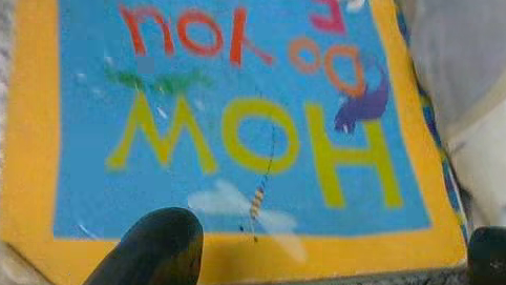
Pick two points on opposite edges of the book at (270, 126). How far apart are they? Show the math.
Real size ≈ 16.6 cm
Edges: (6, 126), (428, 126)
Size in pixels = 428 - 6 = 422 px
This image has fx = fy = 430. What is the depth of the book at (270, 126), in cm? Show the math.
Depth = focal length × real size / size in pixels = 430 × 16.6 / 422 = 16.9 cm
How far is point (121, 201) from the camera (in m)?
0.140
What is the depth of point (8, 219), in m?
0.129
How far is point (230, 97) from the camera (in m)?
0.165
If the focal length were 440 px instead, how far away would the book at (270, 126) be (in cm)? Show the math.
Depth = focal length × real size / size in pixels = 440 × 16.6 / 422 = 17.3 cm
